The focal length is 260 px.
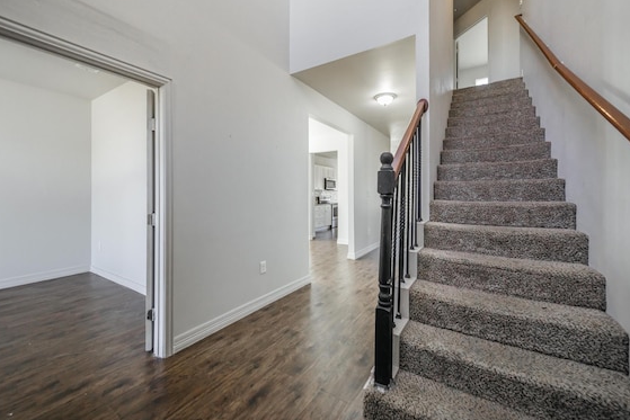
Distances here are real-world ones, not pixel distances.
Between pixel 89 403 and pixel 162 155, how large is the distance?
1.56m

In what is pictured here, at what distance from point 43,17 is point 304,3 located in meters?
2.43

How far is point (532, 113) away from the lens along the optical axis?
99.1 inches

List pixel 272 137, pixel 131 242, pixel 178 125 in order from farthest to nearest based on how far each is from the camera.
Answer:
pixel 131 242 → pixel 272 137 → pixel 178 125

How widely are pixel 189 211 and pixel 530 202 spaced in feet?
8.54

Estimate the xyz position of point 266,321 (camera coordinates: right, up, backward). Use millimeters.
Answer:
(-443, -1042, -2557)

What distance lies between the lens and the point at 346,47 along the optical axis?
2647mm

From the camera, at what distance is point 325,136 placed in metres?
5.94

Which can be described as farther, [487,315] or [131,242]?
[131,242]

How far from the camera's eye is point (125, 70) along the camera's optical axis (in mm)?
1749

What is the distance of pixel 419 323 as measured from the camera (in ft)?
4.97

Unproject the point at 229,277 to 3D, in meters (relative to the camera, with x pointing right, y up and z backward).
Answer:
(-0.77, -0.61, -2.50)

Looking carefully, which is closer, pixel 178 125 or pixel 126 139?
pixel 178 125

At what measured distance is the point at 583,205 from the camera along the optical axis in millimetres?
1503

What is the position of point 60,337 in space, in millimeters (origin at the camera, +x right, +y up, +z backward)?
(-2139, -1067, -2410)

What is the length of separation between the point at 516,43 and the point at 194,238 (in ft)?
19.6

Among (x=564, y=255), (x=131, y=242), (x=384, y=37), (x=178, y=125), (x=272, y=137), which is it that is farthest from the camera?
(x=131, y=242)

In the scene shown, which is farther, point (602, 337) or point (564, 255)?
point (564, 255)

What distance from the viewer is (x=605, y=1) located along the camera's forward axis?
1187mm

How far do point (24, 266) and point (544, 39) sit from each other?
653 centimetres

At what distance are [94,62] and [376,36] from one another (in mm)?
2248

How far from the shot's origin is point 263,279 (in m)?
2.86

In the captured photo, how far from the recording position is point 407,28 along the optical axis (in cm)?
231
